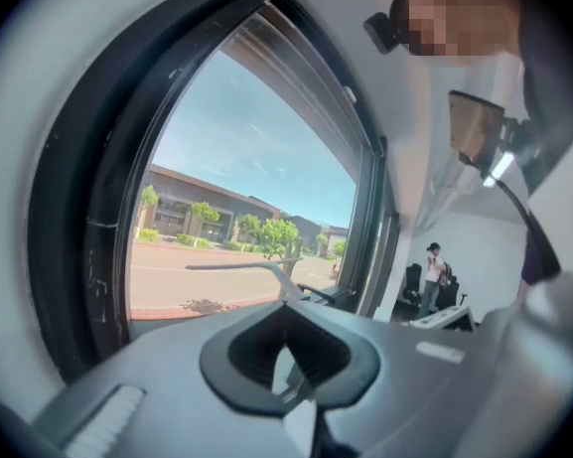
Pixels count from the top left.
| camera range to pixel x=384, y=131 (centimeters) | 62.5 |
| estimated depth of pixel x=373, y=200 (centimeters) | 66.4 |
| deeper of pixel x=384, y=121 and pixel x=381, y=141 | pixel x=381, y=141 |
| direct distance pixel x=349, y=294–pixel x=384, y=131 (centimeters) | 83.6 |
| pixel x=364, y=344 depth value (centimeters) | 5.4 |
